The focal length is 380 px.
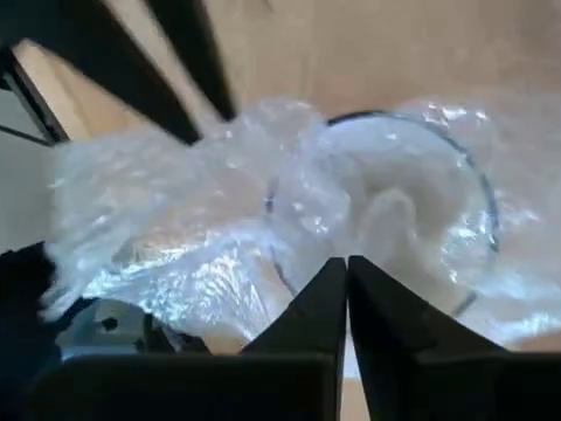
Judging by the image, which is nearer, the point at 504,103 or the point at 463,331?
the point at 463,331

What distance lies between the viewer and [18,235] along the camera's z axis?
1.41m

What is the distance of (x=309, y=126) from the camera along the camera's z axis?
24.7cm

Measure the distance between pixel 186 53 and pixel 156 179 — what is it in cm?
19.2

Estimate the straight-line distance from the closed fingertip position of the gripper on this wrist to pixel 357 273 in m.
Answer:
0.02

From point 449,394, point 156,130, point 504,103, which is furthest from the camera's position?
point 156,130

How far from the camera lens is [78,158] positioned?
0.31 meters

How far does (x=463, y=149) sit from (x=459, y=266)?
2.79 inches

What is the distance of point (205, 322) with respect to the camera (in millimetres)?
289

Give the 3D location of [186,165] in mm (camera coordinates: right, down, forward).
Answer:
(-67, -32, 281)

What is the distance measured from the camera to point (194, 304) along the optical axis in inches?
11.40

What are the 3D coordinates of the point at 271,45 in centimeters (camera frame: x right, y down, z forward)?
(-0.5, -10.8, 25.0)

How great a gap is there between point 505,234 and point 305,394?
222 mm

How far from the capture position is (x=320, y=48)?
0.24 m

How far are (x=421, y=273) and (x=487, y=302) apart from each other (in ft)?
0.14

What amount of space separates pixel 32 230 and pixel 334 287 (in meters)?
1.56

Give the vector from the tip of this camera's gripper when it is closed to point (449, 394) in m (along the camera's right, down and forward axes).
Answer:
(0.001, 0.004, -0.062)

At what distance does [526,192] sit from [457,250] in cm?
5.2

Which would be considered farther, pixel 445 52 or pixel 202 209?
pixel 202 209

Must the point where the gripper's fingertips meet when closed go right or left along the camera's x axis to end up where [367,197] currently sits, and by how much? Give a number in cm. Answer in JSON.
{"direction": "right", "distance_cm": 3.4}

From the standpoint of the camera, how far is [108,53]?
11.7cm

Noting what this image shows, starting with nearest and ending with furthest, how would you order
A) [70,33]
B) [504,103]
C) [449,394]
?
[449,394], [70,33], [504,103]

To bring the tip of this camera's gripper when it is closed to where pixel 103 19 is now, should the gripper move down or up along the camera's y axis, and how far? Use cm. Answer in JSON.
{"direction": "up", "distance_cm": 7.7}

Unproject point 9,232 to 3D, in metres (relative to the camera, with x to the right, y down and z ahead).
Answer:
(-0.944, 0.076, 1.417)

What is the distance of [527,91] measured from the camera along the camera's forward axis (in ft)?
0.67

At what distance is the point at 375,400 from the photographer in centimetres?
7.7

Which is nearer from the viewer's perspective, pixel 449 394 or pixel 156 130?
pixel 449 394
